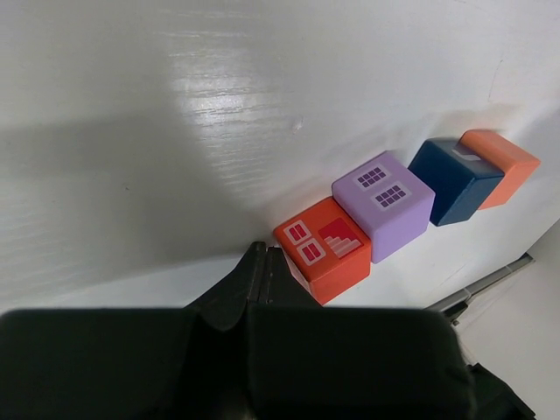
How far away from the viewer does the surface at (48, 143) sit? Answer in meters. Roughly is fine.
0.08 m.
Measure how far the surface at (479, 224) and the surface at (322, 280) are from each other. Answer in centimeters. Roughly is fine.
23 cm.
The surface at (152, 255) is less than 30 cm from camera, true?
Yep.
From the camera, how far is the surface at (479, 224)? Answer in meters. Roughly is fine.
0.30 m.
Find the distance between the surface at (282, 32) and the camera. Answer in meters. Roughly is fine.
0.09 m.
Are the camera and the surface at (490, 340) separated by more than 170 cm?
Nope.
